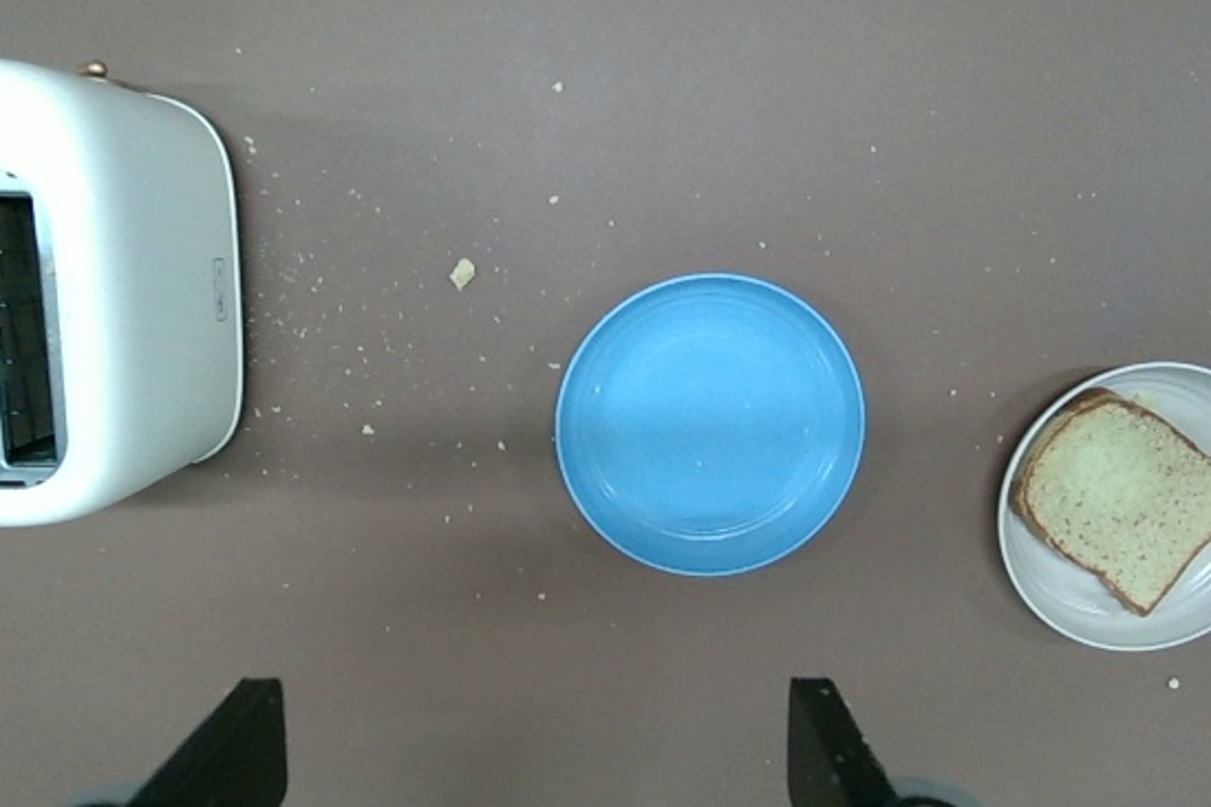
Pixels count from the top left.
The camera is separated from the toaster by 38.6 centimetres.
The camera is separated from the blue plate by 56.2 centimetres.
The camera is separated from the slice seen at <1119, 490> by 55.8 centimetres.
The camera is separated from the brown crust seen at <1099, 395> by 55.4 centimetres.
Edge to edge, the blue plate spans 19.9 centimetres.
